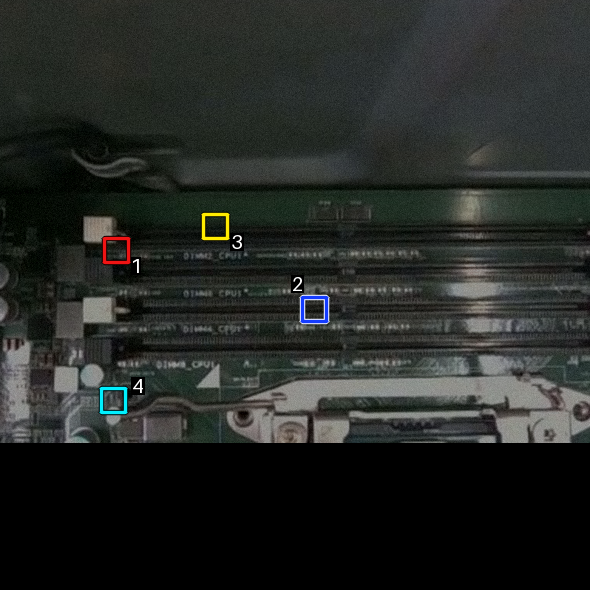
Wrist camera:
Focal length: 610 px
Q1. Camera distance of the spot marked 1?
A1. The spot marked 1 sits about 16.4 centimetres away.

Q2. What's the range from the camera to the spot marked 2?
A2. Maybe 16.9 centimetres.

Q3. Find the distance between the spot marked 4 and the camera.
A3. Around 16.2 centimetres.

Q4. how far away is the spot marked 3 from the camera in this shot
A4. That's 17.2 centimetres.

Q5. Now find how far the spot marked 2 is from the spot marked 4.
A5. I'd say 6.1 centimetres.

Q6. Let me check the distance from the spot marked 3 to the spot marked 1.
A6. Estimated: 2.8 centimetres.

